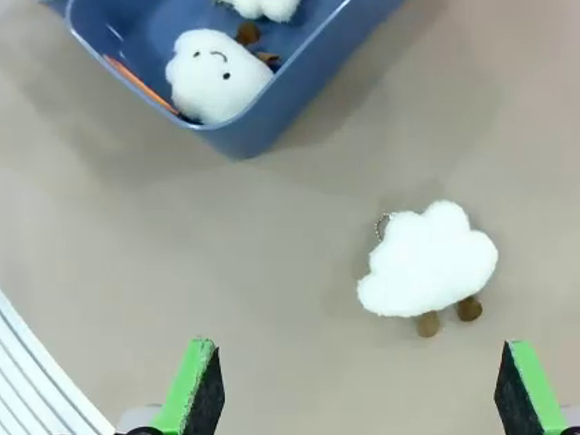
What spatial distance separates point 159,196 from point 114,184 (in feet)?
0.156

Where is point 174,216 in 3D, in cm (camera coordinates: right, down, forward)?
(-9.7, -0.1, 41.0)

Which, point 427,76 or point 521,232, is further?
point 427,76

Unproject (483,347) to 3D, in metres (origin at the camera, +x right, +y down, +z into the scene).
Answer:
(0.148, 0.101, 0.355)

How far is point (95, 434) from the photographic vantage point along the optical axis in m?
0.536

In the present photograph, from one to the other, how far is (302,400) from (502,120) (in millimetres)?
280

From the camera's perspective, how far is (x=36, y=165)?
44.2 cm

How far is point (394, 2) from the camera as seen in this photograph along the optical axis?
390 mm

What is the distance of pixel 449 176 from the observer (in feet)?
1.253

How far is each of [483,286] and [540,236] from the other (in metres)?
0.063

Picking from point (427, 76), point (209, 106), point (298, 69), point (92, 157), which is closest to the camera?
point (298, 69)

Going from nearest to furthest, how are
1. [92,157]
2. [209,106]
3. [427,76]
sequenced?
[209,106]
[427,76]
[92,157]

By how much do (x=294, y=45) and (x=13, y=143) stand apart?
0.298 m

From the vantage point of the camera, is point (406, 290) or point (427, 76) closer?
point (406, 290)

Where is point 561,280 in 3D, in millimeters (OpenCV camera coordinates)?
(216, 50, 354)

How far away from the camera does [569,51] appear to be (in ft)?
1.260

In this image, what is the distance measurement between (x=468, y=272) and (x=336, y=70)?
0.640 ft

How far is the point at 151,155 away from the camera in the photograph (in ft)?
1.386

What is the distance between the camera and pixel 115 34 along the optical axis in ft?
1.419

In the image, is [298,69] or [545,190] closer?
[298,69]

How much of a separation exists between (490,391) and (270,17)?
350mm

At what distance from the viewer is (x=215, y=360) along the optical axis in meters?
0.133

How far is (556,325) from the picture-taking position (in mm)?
349
